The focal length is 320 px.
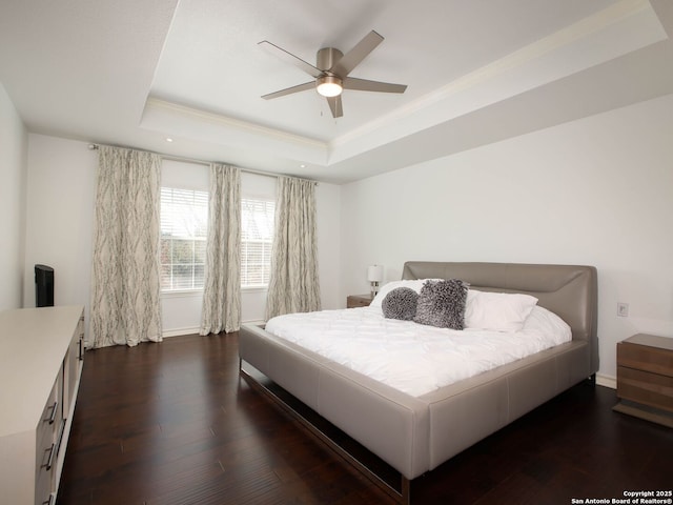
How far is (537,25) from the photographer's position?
87.6 inches

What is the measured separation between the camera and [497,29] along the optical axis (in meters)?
2.27

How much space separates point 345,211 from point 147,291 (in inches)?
134

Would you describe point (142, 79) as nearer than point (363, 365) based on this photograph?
No

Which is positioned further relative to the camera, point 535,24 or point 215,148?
point 215,148

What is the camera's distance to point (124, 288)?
13.2 ft

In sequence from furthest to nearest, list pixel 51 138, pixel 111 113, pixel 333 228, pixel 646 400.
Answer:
pixel 333 228, pixel 51 138, pixel 111 113, pixel 646 400

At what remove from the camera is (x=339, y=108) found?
9.32 ft

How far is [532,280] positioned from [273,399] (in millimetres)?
2649

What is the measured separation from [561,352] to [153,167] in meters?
4.80

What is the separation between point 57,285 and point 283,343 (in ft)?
10.3

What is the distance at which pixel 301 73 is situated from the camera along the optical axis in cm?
284

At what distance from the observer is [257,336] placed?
280 centimetres

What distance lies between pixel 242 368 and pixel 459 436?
87.0 inches

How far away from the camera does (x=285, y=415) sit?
2.35 m

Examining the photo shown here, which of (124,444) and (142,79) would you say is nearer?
(124,444)

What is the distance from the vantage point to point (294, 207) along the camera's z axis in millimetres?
5398

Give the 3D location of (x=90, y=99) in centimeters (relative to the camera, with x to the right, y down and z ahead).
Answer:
(-214, -133, 282)

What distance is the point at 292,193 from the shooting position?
17.7 feet

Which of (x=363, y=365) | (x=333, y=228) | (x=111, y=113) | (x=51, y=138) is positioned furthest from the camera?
(x=333, y=228)

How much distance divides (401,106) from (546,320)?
2.50 meters

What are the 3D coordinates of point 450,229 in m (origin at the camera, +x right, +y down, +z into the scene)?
(1.46, -0.29, 4.13)

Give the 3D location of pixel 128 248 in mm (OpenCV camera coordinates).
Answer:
(-2594, -46, 4035)
